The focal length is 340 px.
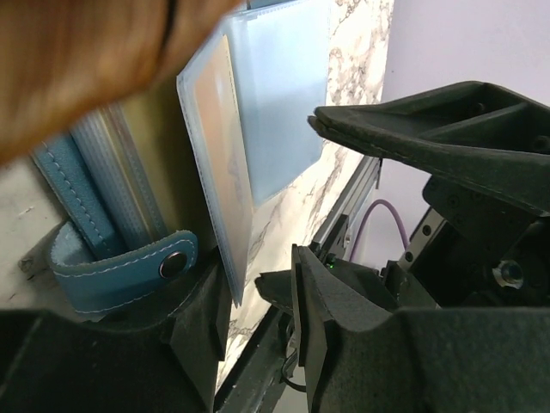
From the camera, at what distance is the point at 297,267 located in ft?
0.405

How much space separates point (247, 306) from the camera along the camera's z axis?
0.235 m

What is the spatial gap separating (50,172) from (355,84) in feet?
1.089

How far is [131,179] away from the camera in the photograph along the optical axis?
10.1 centimetres

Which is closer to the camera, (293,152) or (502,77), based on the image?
(293,152)

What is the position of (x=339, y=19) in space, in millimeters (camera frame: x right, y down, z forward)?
(50, -153, 268)

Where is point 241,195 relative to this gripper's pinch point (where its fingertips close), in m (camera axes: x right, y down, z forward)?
(-0.009, -0.025, 0.001)

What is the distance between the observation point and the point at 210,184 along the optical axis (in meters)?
0.102

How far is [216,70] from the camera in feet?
0.362

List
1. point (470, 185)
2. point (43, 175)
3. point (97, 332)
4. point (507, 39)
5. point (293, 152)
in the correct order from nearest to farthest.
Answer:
point (97, 332), point (43, 175), point (470, 185), point (293, 152), point (507, 39)

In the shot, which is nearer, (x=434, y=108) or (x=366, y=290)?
(x=434, y=108)

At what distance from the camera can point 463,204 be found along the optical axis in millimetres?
155

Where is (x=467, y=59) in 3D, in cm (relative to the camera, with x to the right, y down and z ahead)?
(26.7, -21.2, 46.8)

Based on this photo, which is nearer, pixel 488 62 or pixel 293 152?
pixel 293 152

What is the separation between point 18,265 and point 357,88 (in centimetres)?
35.5

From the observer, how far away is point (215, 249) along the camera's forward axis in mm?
137

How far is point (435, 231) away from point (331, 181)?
7.59 inches

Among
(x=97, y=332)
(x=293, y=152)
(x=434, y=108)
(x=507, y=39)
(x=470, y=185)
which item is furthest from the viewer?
(x=507, y=39)

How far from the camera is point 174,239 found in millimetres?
109

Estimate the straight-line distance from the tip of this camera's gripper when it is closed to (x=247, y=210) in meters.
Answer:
0.025

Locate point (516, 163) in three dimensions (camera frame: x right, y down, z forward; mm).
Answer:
(72, -14, 101)

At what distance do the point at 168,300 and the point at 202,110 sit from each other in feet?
0.170

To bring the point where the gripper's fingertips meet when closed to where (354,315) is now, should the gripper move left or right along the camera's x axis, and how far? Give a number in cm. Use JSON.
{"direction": "right", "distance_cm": 2.4}

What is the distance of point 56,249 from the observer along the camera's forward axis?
0.089 metres

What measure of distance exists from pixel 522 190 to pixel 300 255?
7.6 cm

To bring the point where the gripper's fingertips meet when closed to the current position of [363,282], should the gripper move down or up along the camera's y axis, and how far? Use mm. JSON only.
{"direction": "down", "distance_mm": 22}

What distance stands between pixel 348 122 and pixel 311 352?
0.074 metres
